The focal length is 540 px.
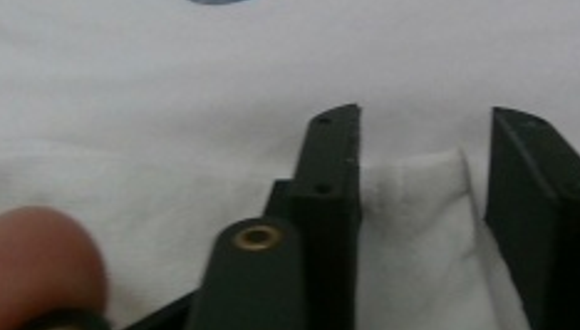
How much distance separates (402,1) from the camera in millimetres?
137

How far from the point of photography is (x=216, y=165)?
0.388 feet

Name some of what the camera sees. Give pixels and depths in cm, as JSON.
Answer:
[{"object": "hem", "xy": [425, 231], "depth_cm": 9.9}]

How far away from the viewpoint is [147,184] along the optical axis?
0.118 m

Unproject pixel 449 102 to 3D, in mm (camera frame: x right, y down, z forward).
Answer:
(34, -13, 110)

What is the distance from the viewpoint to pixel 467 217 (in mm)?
98

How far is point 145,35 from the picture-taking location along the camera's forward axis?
146mm

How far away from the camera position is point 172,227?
0.109 m

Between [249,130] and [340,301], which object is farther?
[249,130]

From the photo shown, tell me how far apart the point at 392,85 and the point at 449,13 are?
0.115ft

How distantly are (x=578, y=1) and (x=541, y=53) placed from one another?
0.026 metres

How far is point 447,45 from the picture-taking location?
0.116m

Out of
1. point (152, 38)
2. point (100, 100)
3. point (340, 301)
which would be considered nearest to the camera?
point (340, 301)

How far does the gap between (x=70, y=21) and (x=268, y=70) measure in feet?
0.209

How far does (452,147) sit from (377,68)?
25 mm

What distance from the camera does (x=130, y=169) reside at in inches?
4.71

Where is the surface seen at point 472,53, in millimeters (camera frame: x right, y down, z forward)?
(40, -25, 113)

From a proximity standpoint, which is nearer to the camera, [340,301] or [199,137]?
[340,301]
